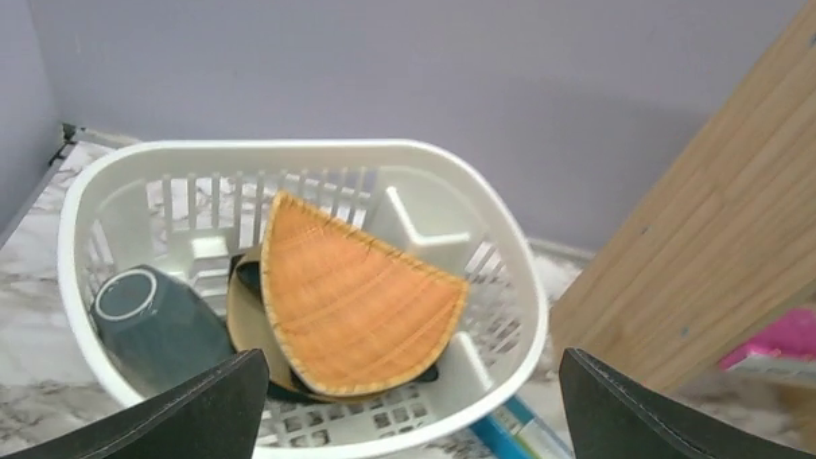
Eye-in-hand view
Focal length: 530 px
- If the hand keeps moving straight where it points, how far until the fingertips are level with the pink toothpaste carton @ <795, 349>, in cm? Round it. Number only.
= 17
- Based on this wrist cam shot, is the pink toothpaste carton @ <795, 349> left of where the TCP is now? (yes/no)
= No
